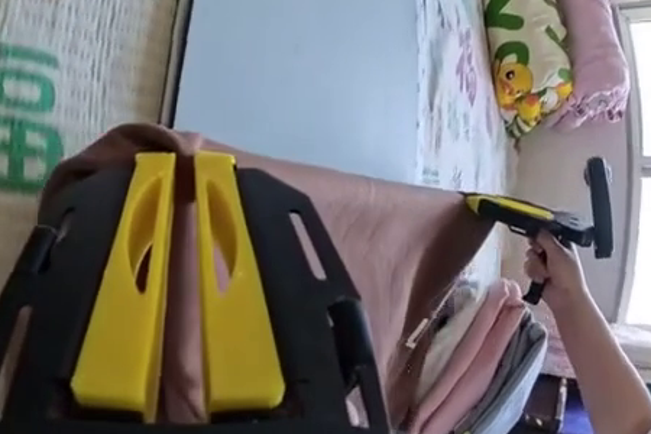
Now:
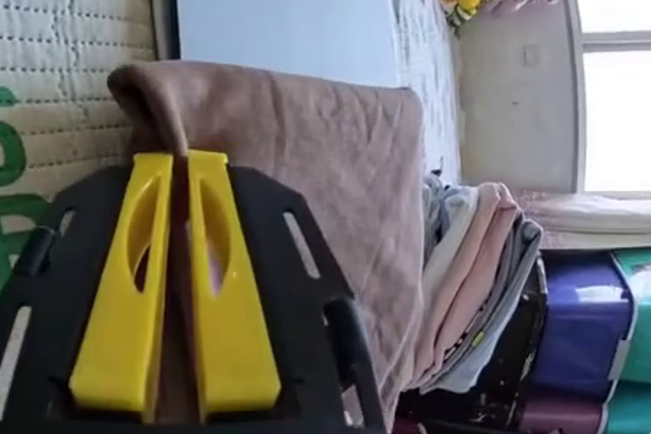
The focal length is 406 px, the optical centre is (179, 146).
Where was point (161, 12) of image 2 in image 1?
[177, 38]
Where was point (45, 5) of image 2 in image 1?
[94, 14]
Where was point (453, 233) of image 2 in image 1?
[457, 323]
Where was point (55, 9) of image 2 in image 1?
[100, 19]
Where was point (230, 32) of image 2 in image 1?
[231, 65]
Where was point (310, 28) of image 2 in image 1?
[315, 83]
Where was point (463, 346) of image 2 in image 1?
out of view
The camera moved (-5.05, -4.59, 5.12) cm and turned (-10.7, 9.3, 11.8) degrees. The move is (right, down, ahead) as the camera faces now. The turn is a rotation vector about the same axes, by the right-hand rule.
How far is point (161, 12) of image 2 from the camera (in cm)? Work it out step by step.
Match in image 1: (177, 38)
Lens distortion: small
With the camera's turn undone = (177, 38) rotated by (10.7, -9.3, -11.8) degrees = (76, -41)
Parallax in x = 76 - 161 = -85 px
Pixels from centre = 76 - 179 = -103 px
Depth = (focal length * move right - pixels from centre * move ahead) / parallax = (406 * (-5.05) - (-103) * 5.12) / (-85) = (-2050.3 - (-527.36)) / (-85) = -1522.94 / (-85) = 17.9 cm
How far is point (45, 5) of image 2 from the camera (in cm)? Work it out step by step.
Match in image 1: (94, 14)
Lens distortion: too large to triangulate
Depth by eye ≈ 14.2 cm
